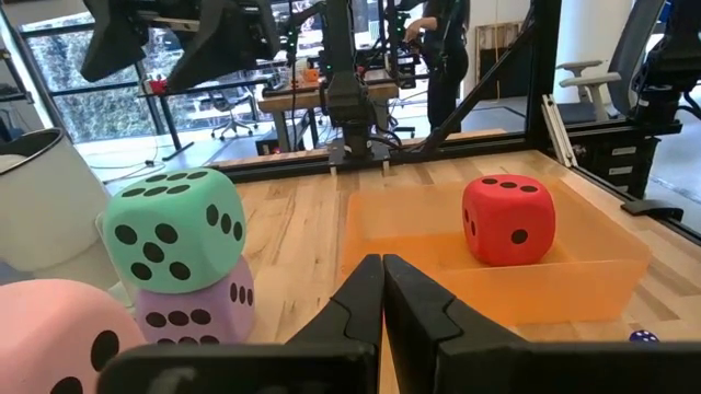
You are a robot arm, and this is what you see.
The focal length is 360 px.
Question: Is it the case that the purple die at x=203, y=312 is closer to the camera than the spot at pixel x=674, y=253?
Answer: Yes

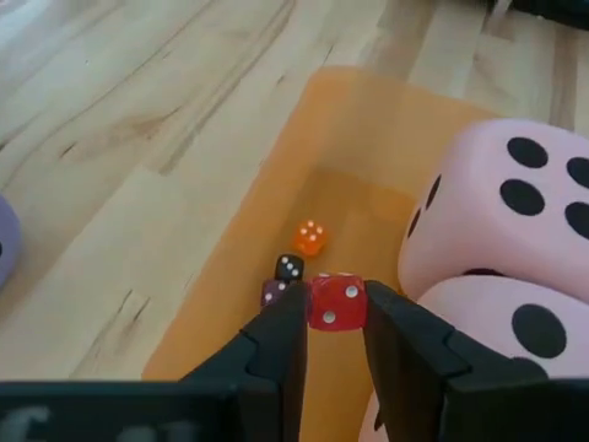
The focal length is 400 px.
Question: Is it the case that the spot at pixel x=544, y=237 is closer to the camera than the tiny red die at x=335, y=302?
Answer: No

